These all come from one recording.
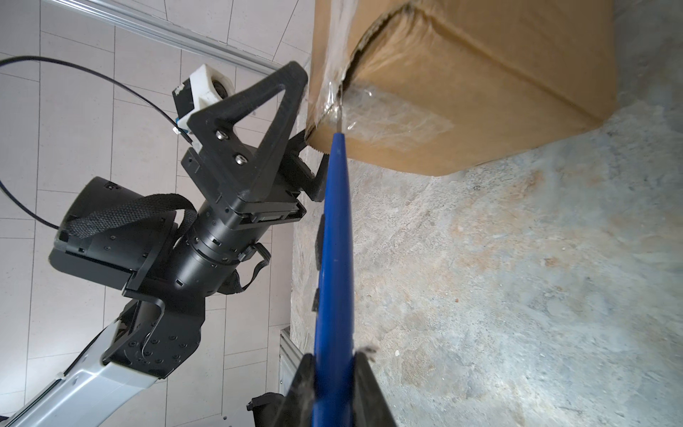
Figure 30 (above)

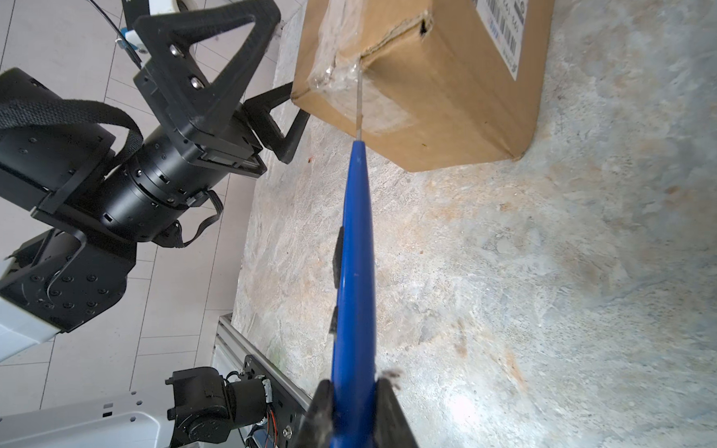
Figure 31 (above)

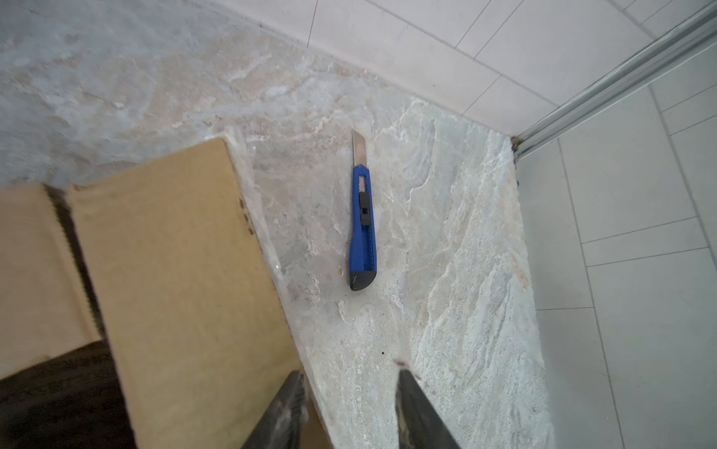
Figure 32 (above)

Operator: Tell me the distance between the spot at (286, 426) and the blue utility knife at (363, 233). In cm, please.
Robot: 25.9 cm.
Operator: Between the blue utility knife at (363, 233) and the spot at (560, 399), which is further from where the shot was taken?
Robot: The spot at (560, 399).
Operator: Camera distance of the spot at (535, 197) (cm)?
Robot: 50.3 cm.
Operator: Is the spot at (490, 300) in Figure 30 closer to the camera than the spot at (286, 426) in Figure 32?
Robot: No.
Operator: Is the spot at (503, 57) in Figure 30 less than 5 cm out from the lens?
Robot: No.
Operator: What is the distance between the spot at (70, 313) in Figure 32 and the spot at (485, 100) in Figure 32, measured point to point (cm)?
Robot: 58.4 cm.
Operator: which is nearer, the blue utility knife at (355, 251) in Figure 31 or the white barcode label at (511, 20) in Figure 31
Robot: The blue utility knife.
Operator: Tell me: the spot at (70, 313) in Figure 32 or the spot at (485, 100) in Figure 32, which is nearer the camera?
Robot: The spot at (70, 313) in Figure 32.
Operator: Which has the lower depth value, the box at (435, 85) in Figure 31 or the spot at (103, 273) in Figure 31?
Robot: The box at (435, 85) in Figure 31.
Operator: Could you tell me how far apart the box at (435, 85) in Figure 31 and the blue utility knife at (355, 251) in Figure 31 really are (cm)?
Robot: 11.5 cm.
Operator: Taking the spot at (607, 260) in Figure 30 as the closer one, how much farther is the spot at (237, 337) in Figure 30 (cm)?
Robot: 53.0 cm.
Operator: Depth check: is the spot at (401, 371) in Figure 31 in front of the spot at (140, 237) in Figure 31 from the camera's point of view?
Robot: No.
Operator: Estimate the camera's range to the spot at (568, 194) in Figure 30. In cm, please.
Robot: 17.7 cm.
